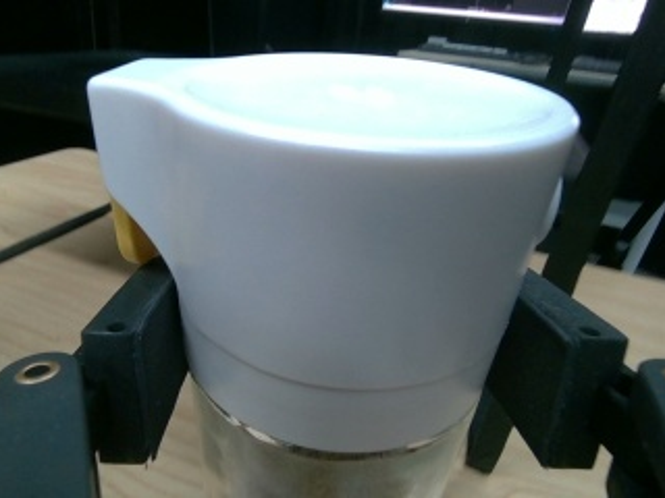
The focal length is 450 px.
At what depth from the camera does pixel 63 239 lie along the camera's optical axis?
303mm

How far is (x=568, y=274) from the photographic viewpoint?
0.580 ft

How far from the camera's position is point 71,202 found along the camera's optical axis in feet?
1.178

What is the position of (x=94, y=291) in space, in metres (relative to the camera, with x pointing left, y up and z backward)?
(0.140, -0.025, -0.254)

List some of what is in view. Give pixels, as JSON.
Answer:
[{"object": "white cap", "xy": [339, 227]}]

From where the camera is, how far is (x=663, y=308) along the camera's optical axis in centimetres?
32.7

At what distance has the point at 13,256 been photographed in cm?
27.4

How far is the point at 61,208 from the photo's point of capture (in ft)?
1.135

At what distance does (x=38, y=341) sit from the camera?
21.0cm

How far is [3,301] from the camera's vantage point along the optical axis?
0.233m
